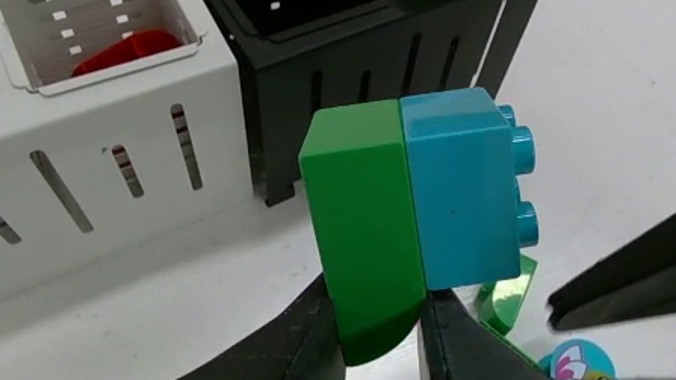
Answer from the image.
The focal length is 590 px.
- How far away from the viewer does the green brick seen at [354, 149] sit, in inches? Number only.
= 4.1
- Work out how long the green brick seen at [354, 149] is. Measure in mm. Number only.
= 53
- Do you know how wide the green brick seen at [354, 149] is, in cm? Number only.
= 1.9
